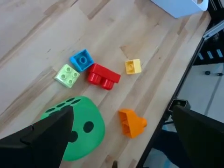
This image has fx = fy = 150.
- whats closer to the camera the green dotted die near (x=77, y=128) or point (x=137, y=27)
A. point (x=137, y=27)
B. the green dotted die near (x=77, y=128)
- B
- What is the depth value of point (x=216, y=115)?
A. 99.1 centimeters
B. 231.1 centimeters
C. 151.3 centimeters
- B
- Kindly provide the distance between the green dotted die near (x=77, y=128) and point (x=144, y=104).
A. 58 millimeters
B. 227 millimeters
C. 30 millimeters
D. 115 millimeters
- B
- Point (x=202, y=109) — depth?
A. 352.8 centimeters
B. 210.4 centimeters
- B
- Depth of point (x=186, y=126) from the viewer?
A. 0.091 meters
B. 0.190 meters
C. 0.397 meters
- A
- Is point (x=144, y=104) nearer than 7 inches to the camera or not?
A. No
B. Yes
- A
